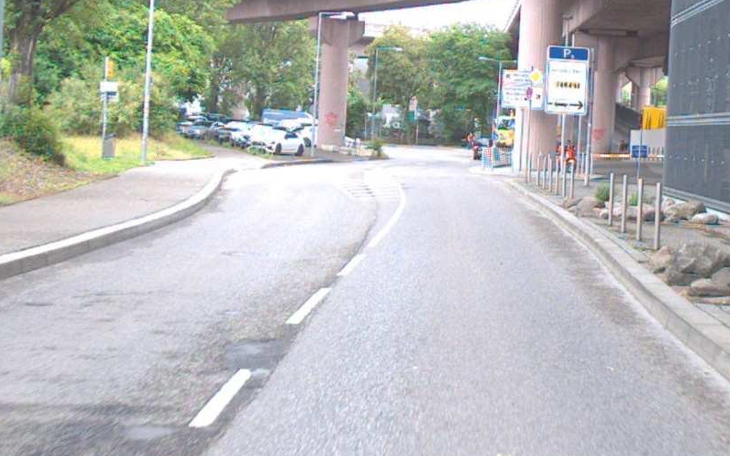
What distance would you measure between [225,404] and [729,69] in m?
23.7

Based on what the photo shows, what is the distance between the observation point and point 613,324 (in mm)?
12439

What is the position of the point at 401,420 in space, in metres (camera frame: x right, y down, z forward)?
(0.21, 1.01, 8.05)

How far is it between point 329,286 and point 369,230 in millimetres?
9523

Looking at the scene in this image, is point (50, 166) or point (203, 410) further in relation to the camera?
point (50, 166)

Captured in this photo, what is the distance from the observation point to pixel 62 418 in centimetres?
814

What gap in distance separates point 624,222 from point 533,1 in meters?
43.1

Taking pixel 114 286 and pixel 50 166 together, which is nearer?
pixel 114 286

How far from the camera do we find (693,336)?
11427 mm

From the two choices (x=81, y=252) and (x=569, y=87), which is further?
(x=569, y=87)

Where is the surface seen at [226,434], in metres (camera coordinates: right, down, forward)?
(-0.72, 1.03, 7.80)

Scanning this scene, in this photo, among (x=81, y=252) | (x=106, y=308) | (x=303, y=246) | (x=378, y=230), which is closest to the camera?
(x=106, y=308)

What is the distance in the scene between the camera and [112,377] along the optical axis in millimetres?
9522

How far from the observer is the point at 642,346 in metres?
11.2

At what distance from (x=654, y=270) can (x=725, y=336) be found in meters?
5.53

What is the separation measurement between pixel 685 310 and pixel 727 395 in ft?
10.9

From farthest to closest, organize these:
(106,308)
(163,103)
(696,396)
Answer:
(163,103) → (106,308) → (696,396)

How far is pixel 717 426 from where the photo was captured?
811cm

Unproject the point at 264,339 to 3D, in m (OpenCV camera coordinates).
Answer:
(-0.77, 0.82, 11.40)

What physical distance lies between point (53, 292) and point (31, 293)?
0.72 ft

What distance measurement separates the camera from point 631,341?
453 inches

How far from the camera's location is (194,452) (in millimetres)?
7342

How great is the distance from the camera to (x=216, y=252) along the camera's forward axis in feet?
64.9
